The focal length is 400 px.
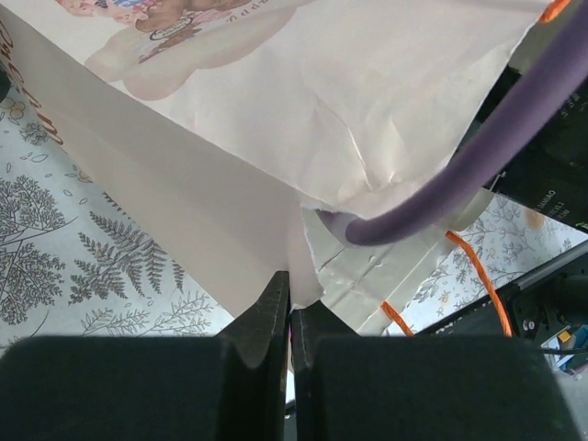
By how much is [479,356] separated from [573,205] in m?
0.183

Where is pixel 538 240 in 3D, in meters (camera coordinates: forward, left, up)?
(0.522, -0.329, -0.027)

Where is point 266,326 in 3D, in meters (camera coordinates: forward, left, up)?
(0.089, 0.006, -0.024)

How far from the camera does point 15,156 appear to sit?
29.1 cm

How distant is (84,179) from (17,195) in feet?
0.151

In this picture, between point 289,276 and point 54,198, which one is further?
point 54,198

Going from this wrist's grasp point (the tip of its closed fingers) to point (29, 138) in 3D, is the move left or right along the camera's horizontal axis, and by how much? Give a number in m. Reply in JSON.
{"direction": "left", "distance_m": 0.197}

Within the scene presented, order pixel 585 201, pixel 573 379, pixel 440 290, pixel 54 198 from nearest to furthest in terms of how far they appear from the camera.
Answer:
pixel 585 201, pixel 54 198, pixel 440 290, pixel 573 379

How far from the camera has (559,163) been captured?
0.164 metres

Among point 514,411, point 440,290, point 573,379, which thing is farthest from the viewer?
point 573,379

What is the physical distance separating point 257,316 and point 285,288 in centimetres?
2.4

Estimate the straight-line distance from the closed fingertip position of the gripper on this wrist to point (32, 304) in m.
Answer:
0.238

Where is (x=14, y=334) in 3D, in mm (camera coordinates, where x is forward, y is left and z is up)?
(280, 200, -82)

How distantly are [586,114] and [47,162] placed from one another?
1.089 ft

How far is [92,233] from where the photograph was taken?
0.307 m

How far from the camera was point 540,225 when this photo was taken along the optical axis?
52.6cm

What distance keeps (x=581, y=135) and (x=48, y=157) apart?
332 millimetres

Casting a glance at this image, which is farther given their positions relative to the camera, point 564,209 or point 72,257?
point 72,257

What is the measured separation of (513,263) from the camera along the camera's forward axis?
497mm

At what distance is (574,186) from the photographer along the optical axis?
0.170m

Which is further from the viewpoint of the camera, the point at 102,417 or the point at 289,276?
the point at 289,276

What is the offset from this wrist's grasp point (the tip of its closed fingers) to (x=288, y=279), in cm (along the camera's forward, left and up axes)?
(-1.6, 0.1, 0.0)

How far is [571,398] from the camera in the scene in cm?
51.6

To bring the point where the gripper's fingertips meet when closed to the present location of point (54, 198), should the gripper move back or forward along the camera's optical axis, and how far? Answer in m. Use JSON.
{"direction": "forward", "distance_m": 0.150}

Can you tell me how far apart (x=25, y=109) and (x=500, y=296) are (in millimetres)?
522

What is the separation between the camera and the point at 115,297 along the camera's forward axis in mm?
309

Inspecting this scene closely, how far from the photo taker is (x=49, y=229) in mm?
295
